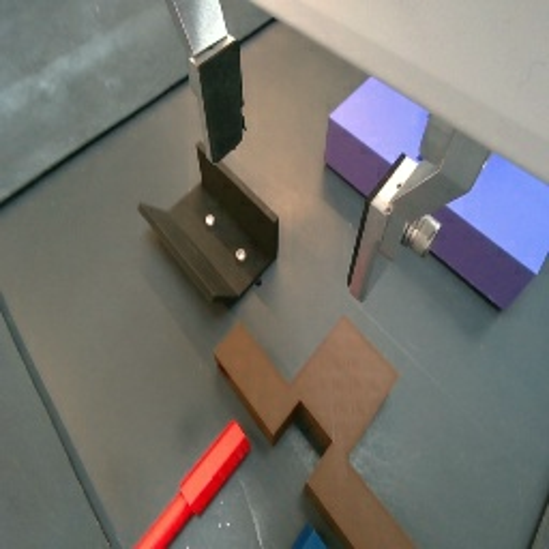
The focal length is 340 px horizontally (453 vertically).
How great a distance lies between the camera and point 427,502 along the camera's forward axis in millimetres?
260

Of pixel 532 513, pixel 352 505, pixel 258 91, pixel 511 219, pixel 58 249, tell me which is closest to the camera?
pixel 352 505

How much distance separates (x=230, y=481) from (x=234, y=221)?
0.199m

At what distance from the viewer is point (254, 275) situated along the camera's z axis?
343 millimetres

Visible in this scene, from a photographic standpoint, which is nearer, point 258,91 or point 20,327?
point 20,327

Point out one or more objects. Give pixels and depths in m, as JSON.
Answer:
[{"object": "lavender board", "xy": [376, 134], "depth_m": 0.363}, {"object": "fixture", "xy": [215, 236], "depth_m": 0.364}]

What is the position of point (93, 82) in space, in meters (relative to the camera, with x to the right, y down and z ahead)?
(-0.227, -0.186, 0.429)

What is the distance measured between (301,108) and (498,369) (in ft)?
1.095

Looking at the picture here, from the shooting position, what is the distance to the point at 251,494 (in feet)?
0.865

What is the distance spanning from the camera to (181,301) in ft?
1.108

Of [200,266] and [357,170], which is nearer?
[200,266]

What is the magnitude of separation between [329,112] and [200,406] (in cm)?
33.9

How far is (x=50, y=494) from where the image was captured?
9.61 inches

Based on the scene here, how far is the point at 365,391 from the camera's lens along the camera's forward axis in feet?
0.879

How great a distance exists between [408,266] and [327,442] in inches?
6.82

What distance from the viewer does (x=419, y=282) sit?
0.347 metres

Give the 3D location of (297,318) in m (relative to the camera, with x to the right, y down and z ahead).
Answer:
(0.028, 0.033, 0.329)

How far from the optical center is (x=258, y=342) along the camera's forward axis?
1.047 ft
